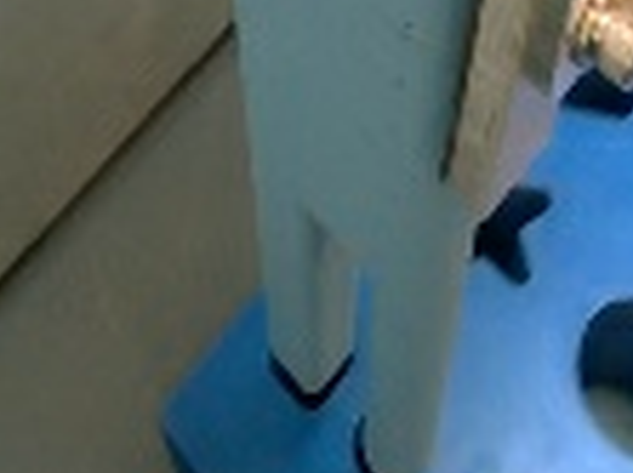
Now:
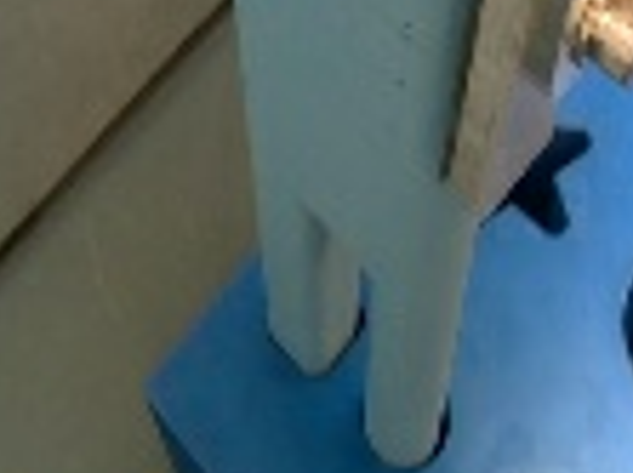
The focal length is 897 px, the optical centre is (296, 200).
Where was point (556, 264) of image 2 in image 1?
[519, 311]
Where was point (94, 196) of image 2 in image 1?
[98, 221]
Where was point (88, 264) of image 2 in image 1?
[93, 285]
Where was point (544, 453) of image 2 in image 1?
out of view
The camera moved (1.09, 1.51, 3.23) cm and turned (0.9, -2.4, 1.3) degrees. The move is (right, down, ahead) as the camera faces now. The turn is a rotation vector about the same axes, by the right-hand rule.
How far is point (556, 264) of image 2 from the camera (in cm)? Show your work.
Same point in image 1: (519, 311)
Lens distortion: small, but non-square pixels can throw off triangulation
Estimated depth ~ 25.4 cm
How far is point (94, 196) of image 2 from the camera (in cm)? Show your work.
Same point in image 1: (98, 221)
Lens distortion: small
Without the rotation = (98, 221) rotated by (-0.9, 2.4, -1.3) degrees = (138, 239)
Disparity in x = 138 - 94 = 44 px
Pixels from centre = 138 - 296 = -158 px
Depth = (focal length * move right - pixels from centre * move ahead) / disparity = (897 * 1.09 - (-158) * 3.23) / 44 = (977.73 - (-510.34)) / 44 = 1488.07 / 44 = 33.8 cm
